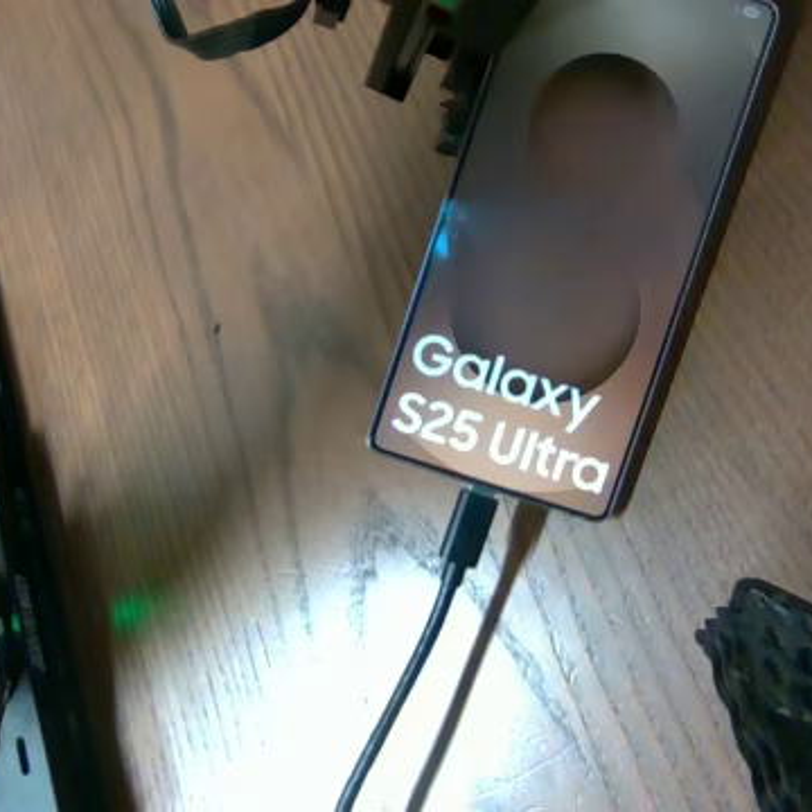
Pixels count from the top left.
What lateral offset do the fingertips have to make up to be aligned with the phone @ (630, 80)? Use cm.
Answer: 8.7 cm right
Depth of the phone from the viewer? Use cm.
Answer: 20.9 cm
Estimate the vertical offset, in the gripper's own frame, from the end-effector axis to the phone. Use cm.
Answer: 6.9 cm up
